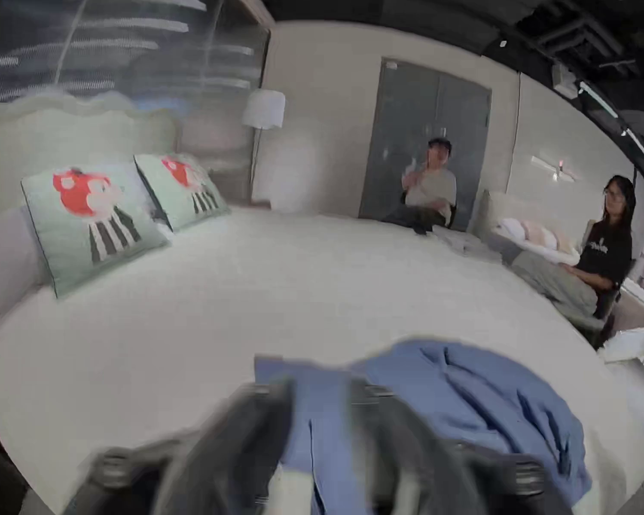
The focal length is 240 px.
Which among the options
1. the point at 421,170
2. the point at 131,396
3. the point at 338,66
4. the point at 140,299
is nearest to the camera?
the point at 131,396

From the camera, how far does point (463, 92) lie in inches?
87.93

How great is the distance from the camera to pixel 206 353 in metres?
0.329

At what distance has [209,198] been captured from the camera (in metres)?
1.049

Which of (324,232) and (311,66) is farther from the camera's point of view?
(311,66)

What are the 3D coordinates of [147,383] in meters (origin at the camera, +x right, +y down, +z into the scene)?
(-0.243, 0.168, 0.249)

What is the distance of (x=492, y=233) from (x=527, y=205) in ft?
2.675

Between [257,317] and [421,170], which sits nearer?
[257,317]

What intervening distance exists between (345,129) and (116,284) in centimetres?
274.7

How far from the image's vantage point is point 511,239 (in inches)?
79.90

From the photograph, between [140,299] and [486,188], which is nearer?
[140,299]

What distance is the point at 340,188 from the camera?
9.266 ft

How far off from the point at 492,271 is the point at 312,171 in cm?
233.2

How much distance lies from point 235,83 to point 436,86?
2.264 m

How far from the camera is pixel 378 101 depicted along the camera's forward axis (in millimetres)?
2440

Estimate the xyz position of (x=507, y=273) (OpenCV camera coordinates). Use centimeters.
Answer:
(84.7, 5.9, 90.5)

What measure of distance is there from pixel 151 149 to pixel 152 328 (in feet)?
4.053

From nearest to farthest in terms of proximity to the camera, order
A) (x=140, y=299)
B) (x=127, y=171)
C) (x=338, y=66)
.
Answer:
(x=140, y=299), (x=127, y=171), (x=338, y=66)

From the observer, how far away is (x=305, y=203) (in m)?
2.911

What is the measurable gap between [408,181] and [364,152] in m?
0.987

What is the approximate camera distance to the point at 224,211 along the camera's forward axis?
114.2 centimetres

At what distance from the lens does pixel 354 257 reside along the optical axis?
0.799 metres

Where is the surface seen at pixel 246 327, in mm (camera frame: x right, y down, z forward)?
(-134, 122, 405)
